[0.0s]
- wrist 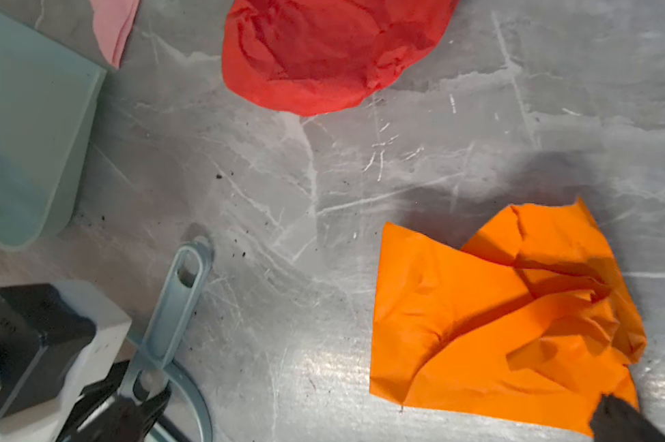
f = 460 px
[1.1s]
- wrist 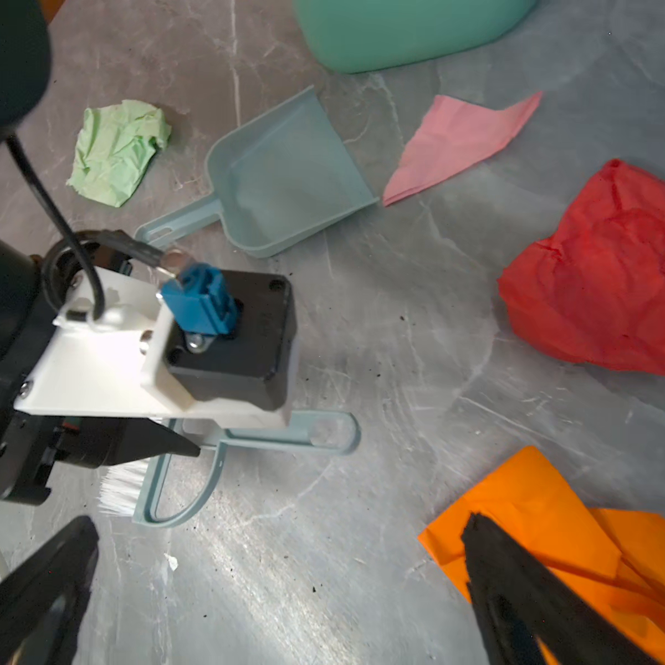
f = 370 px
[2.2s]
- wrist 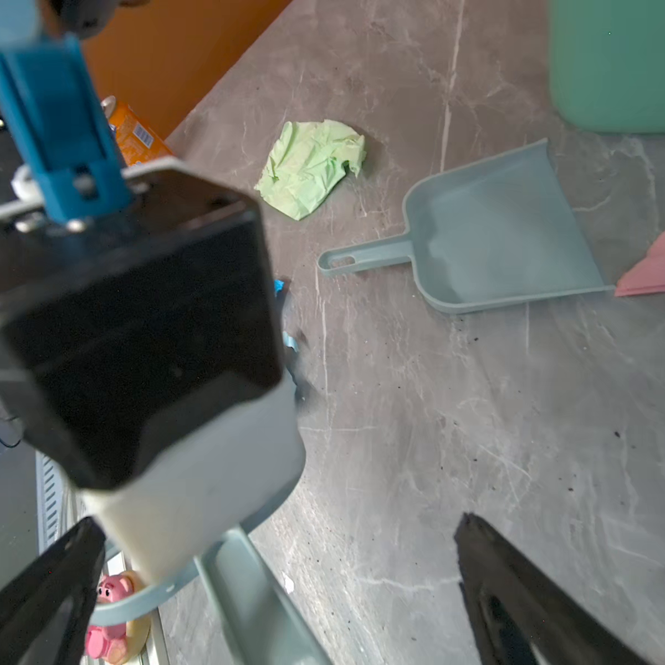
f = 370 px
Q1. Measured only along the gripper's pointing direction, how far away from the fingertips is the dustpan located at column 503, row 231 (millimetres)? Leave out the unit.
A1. 226

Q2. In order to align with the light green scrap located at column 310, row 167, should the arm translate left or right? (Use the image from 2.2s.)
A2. right

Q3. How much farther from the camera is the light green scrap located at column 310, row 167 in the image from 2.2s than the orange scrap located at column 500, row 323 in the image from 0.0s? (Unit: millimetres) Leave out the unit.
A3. 232

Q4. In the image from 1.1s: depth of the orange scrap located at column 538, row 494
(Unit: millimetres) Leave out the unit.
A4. 188

